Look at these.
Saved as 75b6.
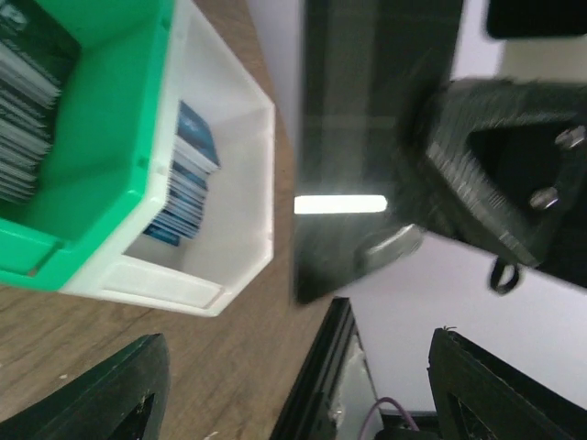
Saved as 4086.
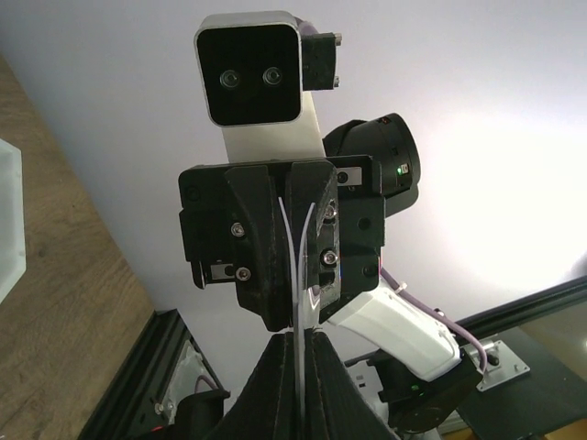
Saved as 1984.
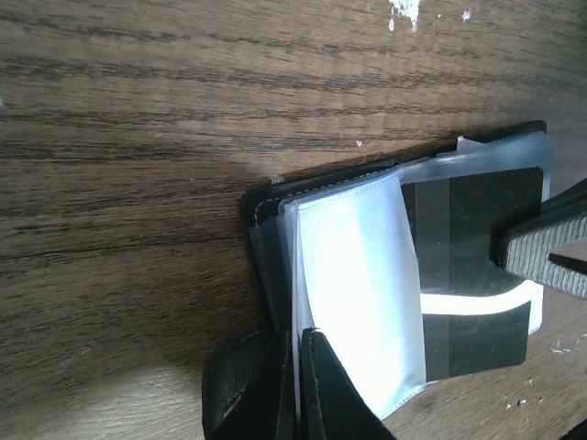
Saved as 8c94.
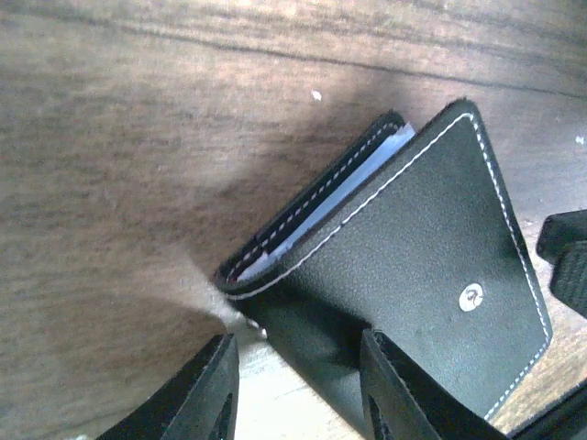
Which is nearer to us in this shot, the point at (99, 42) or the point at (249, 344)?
Between the point at (99, 42) and the point at (249, 344), the one that comes first in depth is the point at (99, 42).
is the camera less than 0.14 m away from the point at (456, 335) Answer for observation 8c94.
Yes.
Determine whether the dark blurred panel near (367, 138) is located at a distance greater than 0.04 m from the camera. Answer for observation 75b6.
Yes.
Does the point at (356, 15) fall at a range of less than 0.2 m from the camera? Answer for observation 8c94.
Yes.
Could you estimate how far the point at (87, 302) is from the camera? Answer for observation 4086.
The point at (87, 302) sits 0.507 m from the camera.
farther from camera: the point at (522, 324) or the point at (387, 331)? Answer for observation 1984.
Between the point at (522, 324) and the point at (387, 331), the one lying at greater depth is the point at (522, 324).
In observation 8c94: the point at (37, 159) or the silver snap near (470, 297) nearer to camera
Of the point at (37, 159) and the silver snap near (470, 297), the lower depth value goes to the point at (37, 159).
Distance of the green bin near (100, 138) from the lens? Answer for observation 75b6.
Along the camera's viewing axis, the green bin near (100, 138) is 0.181 m out.
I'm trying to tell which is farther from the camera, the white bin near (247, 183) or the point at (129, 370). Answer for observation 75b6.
Of the white bin near (247, 183) and the point at (129, 370), the camera is farther from the white bin near (247, 183).
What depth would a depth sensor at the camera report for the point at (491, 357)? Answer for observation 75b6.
The distance from the camera to the point at (491, 357) comes out to 0.074 m.
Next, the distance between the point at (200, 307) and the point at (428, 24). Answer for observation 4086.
distance from the point at (200, 307) to the point at (428, 24) is roughly 0.672 m
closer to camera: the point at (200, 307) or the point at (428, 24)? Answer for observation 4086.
For the point at (200, 307) versus the point at (428, 24), closer to the camera is the point at (428, 24).
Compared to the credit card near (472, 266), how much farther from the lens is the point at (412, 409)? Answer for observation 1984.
Relative to the camera, the point at (412, 409) is deeper than the credit card near (472, 266) by 0.026 m.
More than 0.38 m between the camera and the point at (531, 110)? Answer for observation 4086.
Yes.
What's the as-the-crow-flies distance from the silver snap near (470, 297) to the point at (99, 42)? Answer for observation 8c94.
Going straight from the silver snap near (470, 297) to the point at (99, 42) covers 0.113 m.
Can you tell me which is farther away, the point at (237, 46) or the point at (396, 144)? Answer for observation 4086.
Between the point at (237, 46) and the point at (396, 144), the more distant from the lens is the point at (396, 144).
